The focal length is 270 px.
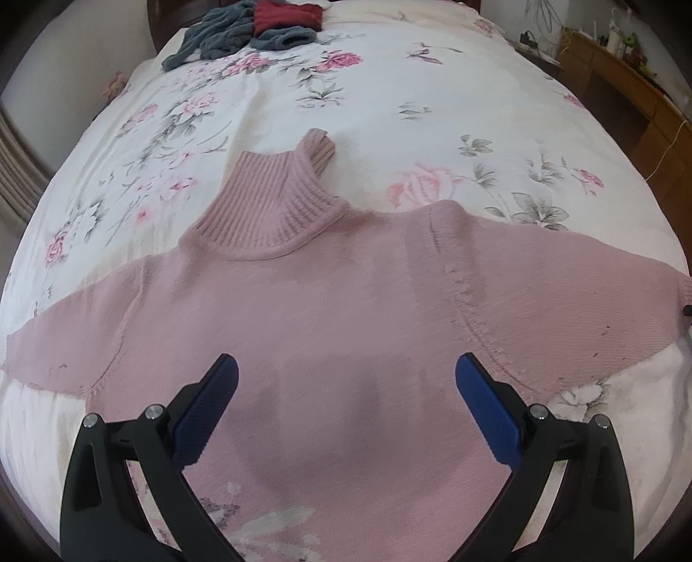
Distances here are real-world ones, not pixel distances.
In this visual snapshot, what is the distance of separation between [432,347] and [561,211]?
211mm

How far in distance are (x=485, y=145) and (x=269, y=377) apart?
326mm

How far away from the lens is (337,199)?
0.211 meters

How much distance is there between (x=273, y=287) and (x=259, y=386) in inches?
3.28

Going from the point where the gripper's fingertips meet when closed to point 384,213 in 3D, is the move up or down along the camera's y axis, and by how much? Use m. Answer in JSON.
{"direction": "up", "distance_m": 0.098}

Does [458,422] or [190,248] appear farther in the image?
[190,248]

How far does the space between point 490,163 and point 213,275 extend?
0.311 metres

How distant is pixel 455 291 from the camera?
18.7cm

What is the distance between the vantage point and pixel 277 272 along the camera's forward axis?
0.225 m

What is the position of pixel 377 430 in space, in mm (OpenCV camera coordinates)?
(20, 99, 157)

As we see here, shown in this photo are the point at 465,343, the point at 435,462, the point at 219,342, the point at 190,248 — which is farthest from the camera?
the point at 190,248

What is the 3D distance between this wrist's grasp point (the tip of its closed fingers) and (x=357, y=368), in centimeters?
5.5

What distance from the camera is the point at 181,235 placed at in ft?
0.843

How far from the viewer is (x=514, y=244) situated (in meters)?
0.199

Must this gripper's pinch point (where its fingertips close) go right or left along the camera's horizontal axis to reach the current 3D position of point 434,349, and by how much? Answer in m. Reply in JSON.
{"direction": "right", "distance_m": 0.061}

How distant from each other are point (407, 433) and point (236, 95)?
0.590 metres

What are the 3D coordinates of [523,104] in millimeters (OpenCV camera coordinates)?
(306, -313, 303)

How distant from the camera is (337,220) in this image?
0.710ft

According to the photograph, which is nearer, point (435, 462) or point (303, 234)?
point (435, 462)

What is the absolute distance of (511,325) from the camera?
0.561 feet

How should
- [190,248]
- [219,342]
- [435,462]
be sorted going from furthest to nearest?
[190,248], [219,342], [435,462]

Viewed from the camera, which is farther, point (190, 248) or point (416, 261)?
point (190, 248)

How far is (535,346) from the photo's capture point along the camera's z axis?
160 millimetres

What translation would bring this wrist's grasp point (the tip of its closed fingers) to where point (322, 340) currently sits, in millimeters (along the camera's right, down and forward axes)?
(-18, 7, 62)

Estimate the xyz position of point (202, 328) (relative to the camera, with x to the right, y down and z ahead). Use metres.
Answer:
(-0.129, 0.039, 0.208)

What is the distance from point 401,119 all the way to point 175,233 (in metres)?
0.311

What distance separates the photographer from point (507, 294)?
0.182 meters
